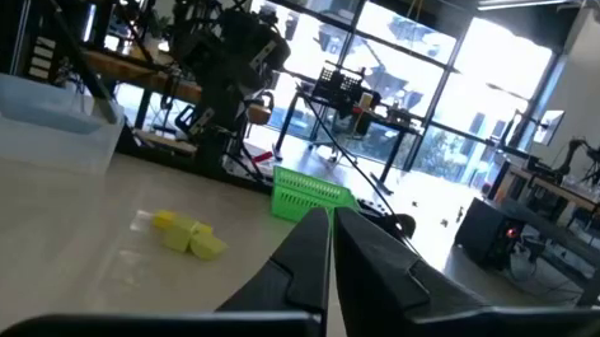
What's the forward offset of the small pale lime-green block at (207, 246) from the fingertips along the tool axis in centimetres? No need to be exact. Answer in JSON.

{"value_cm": 32}

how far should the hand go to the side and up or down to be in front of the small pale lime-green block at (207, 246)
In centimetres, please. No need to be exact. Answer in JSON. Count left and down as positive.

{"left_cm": 12, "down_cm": 21}

